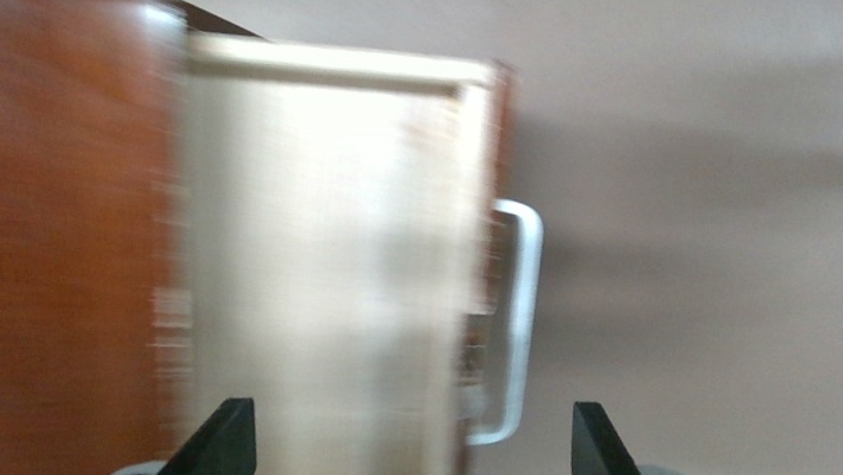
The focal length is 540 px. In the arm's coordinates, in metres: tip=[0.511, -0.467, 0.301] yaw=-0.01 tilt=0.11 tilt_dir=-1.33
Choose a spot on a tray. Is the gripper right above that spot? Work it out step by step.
Tray: pixel (327, 287)
Where the gripper would land: (425, 243)
Error right in the picture ≈ -0.067 m
Error up in the picture ≈ -0.029 m
Picture right, in the arm's axes = (cos(yaw), sin(yaw)) = (cos(-0.01), sin(-0.01)) = (1.000, -0.010)
Picture up, in the arm's axes = (-sin(yaw), cos(yaw)) = (0.010, 1.000)
Move = error right × picture right + error up × picture up = -0.067 × (1.000, -0.010) + (-0.029) × (0.010, 1.000) = (-0.067, -0.028) m
New position = tip + move = (0.511, -0.467) + (-0.067, -0.028) = (0.444, -0.495) m
Distance to move = √((-0.067)² + (-0.028)²) = 0.073 m
Lined up (within 0.02 m)? 0.073 ≥ 0.02, so no
